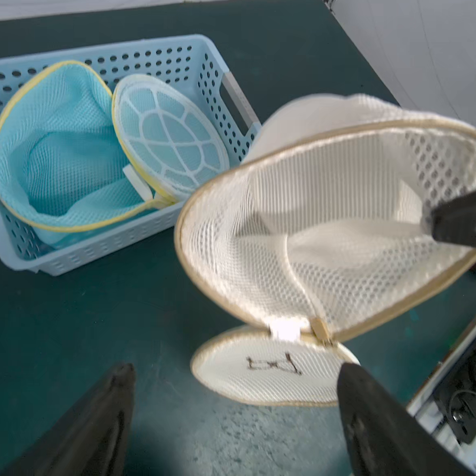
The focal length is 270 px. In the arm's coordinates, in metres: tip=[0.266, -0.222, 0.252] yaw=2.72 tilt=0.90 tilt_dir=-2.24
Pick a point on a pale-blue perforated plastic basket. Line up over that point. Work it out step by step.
Pale-blue perforated plastic basket: pixel (183, 60)
Spot straight below the gripper: (175, 357)
Error right in the picture ≈ -0.024 m (measured in the arm's xy plane; from this camera angle, the point appears right of the landing spot)
Error up in the picture ≈ 0.365 m
Picture right, in the arm's axes = (cos(yaw), sin(yaw)) = (cos(2.72), sin(2.72)) = (-0.912, 0.409)
Picture up, in the arm's axes = (-sin(yaw), cos(yaw)) = (-0.409, -0.912)
Move = error right × picture right + error up × picture up = -0.024 × (-0.912, 0.409) + 0.365 × (-0.409, -0.912) = (-0.127, -0.343) m
New position = tip + move = (0.266, -0.222) + (-0.127, -0.343) = (0.139, -0.565) m
Length of the move = √((-0.127)² + (-0.343)²) = 0.366 m
Already lined up (within 0.02 m)? 0.366 ≥ 0.02, so no
